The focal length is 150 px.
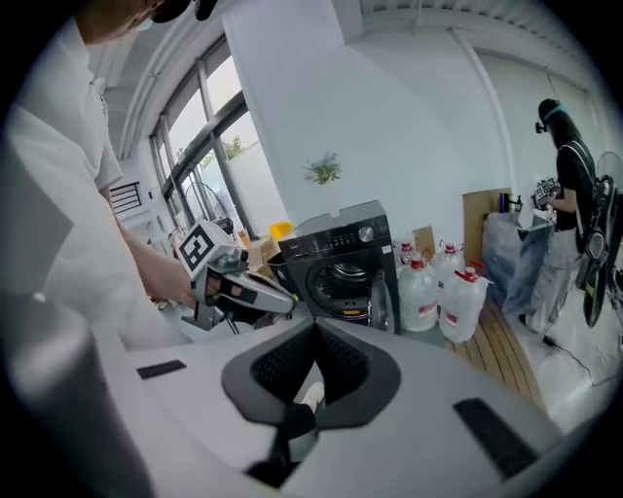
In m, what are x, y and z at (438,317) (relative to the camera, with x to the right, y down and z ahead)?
(0.832, 0.460, 0.765)

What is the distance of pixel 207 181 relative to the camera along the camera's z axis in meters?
2.169

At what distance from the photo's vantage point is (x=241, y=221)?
7.144 feet

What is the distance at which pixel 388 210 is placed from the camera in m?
1.193

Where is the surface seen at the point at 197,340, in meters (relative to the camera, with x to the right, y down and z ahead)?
(-1.535, 1.202, 1.441)

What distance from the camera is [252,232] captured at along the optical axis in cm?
220.8

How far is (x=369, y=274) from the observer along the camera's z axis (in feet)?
2.283

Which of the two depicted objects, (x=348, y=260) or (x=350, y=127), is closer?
(x=348, y=260)

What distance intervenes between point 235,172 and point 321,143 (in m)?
1.464

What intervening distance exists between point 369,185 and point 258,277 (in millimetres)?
1240

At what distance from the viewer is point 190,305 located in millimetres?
193

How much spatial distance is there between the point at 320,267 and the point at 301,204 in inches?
34.78

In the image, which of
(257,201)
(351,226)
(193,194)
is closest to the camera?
(351,226)

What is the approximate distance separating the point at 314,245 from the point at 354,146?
971mm

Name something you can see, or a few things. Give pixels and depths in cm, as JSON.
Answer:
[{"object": "machine", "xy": [336, 257], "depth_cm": 71.1}]

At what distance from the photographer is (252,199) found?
1976 mm

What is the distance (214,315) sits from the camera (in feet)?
0.612

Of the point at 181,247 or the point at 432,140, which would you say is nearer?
the point at 181,247
